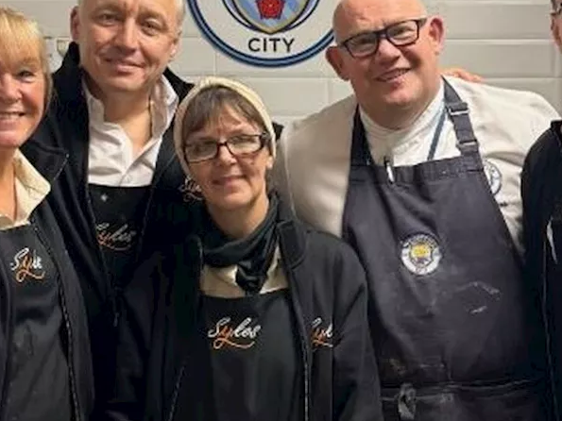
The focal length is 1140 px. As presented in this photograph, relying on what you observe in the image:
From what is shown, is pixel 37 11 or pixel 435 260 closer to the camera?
pixel 435 260

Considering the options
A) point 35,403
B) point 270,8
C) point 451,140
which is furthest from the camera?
point 270,8

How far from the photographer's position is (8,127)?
66.2 inches

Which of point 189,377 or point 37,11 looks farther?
point 37,11

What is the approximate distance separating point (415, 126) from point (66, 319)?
697 millimetres

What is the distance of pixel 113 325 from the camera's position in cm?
193

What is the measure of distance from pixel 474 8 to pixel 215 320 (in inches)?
52.9

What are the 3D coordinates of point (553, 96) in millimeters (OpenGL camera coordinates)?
(681, 285, -2818)

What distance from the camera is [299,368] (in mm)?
1809

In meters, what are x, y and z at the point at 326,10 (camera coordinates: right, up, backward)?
(0.11, 0.50, -2.87)

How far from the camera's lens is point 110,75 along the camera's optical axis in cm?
194

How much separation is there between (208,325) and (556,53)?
54.8 inches

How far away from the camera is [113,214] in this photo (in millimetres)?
1967

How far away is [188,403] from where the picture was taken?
1817mm

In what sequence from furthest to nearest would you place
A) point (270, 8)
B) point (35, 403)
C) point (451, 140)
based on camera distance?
point (270, 8)
point (451, 140)
point (35, 403)

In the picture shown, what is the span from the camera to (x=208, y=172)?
1.82 m

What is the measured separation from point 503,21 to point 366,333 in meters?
1.23

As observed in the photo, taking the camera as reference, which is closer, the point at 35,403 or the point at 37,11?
the point at 35,403

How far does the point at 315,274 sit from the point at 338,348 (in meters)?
0.13

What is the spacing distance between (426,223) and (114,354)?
57 centimetres

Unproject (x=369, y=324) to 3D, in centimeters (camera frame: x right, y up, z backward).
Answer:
(15, -19, -194)

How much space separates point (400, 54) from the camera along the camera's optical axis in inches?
77.2

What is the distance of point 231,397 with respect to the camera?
180 centimetres
